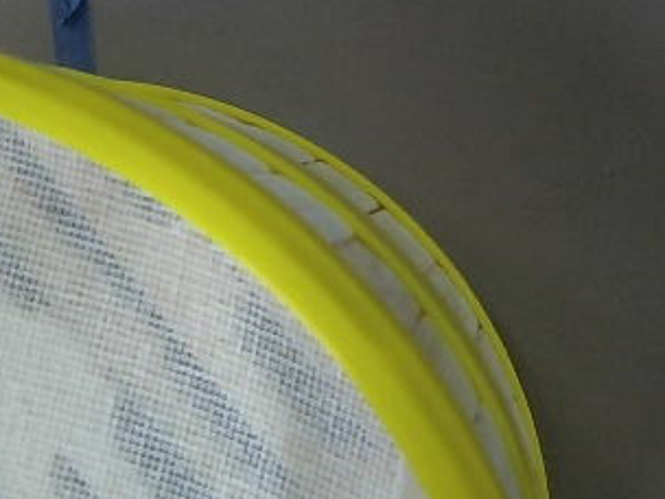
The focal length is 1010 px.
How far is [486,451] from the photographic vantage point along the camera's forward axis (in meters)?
0.138

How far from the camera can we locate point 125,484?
0.172 meters

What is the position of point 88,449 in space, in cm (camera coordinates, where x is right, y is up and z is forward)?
(-4.0, -3.3, 17.3)

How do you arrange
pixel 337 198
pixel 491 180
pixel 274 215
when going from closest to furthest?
pixel 274 215 → pixel 337 198 → pixel 491 180

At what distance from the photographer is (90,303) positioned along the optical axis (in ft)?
0.556

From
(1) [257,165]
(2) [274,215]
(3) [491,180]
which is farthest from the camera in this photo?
(3) [491,180]

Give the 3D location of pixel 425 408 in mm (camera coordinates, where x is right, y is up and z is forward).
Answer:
(12, -20, 127)

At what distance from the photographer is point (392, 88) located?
24.4 cm

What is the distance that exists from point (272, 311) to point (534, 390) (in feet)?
0.345

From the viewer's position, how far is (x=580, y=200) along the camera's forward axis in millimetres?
238

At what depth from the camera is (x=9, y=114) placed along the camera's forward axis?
0.133m

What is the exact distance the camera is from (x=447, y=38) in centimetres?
24.1

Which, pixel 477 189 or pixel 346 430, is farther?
pixel 477 189

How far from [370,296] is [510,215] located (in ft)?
0.389

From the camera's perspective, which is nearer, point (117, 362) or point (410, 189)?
point (117, 362)

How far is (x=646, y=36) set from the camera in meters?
0.233

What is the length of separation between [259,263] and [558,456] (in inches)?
5.64

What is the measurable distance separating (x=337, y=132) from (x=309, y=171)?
0.050 m

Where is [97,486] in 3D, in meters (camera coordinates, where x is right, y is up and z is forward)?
(-0.038, -0.039, 0.173)

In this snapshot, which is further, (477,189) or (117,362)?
(477,189)

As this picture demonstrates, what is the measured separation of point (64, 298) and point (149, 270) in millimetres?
16

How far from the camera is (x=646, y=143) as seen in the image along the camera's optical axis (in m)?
0.235
